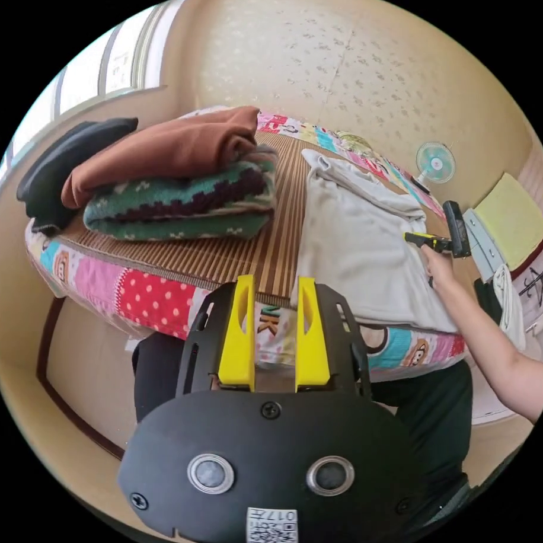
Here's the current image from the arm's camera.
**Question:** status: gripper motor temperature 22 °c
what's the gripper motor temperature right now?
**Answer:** 22 °c

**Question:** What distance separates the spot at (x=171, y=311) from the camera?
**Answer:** 18.6 centimeters.

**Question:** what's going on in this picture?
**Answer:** a gripper camera looks over a bed with folded clothes and a pale garment laid out on it, while someone's arm reaches in from the right holding another gripper.

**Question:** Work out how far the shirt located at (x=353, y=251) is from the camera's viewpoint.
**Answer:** 29.5 centimeters.

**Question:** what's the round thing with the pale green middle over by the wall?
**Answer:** it looks like a small electric fan.

